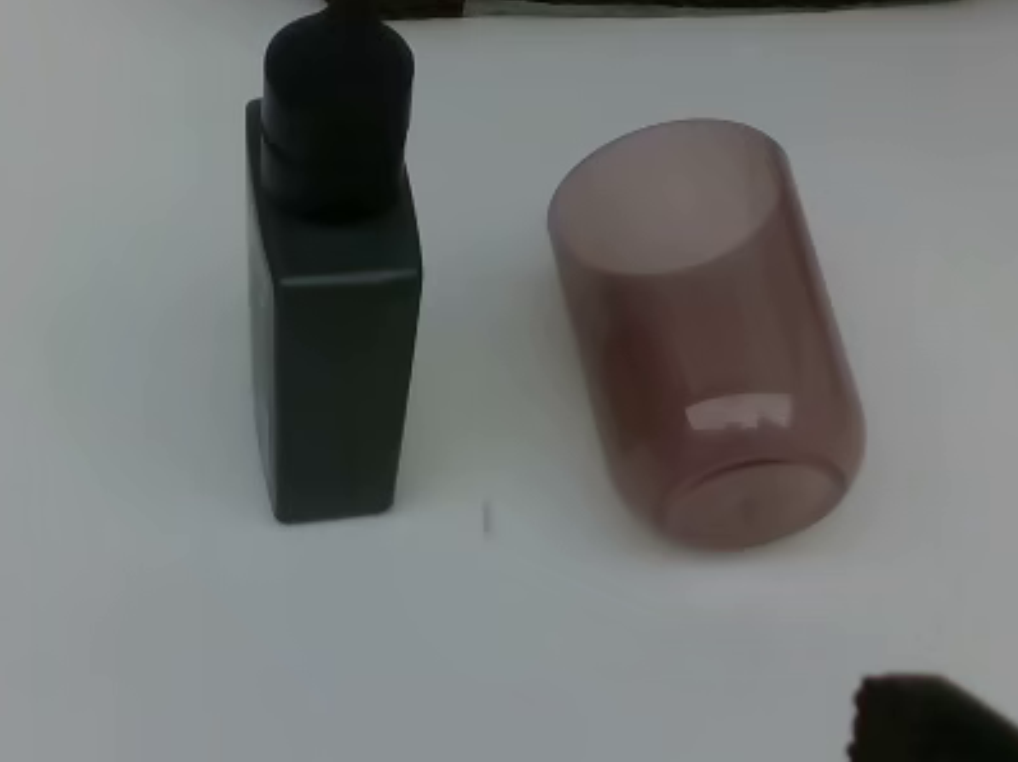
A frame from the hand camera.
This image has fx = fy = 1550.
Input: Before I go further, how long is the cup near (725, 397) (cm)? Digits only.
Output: 11.2
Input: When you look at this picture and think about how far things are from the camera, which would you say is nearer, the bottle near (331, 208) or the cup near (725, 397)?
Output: bottle
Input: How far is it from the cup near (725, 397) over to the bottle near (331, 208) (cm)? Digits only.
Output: 11.9
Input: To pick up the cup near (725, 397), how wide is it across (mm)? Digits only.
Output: 63
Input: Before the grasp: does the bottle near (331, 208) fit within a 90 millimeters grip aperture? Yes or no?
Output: Yes
